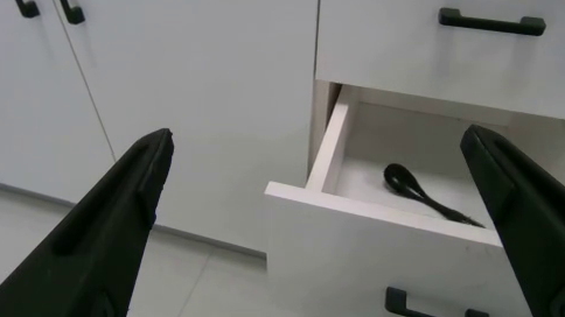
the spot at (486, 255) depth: 31.6 cm
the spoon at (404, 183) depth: 55.6 cm
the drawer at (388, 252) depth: 34.4 cm
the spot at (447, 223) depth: 31.3 cm
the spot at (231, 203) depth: 68.9 cm
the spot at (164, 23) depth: 50.8 cm
